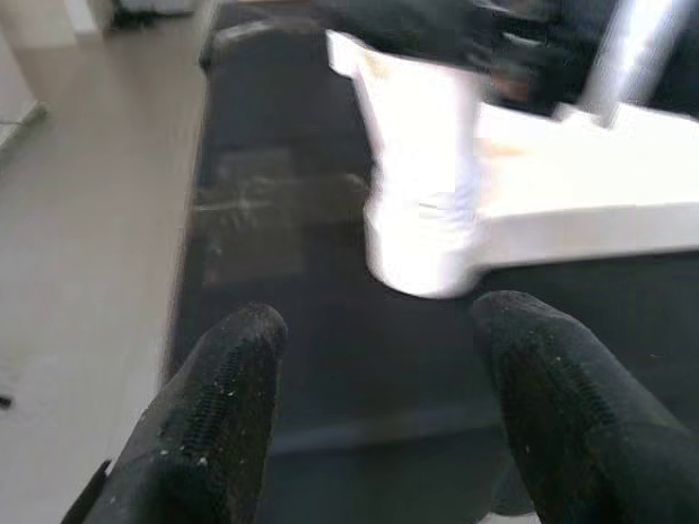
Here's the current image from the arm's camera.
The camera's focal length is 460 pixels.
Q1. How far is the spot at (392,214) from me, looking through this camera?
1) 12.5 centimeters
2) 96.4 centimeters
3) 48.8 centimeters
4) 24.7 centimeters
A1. 4)

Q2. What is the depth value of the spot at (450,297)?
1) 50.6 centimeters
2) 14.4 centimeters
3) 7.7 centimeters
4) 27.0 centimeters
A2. 4)

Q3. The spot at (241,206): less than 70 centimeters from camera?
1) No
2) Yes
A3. 2)

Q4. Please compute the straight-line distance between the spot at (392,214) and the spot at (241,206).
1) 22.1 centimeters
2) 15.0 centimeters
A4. 2)

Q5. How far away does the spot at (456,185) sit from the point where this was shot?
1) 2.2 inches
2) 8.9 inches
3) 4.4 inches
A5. 2)

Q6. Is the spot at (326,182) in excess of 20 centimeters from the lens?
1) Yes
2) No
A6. 1)

